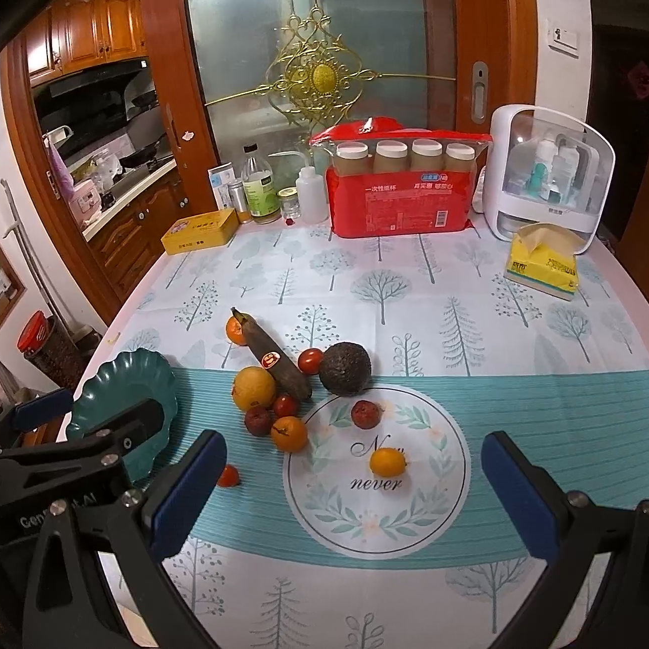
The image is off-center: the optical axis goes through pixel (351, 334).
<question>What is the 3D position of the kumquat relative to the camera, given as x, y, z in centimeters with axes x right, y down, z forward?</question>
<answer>[3.5, 11.6, 28.5]</answer>
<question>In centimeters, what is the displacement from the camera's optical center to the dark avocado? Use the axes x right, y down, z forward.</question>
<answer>[-0.9, 2.7, 32.8]</answer>
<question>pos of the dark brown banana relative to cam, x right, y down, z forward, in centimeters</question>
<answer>[-9.2, 2.2, 36.5]</answer>
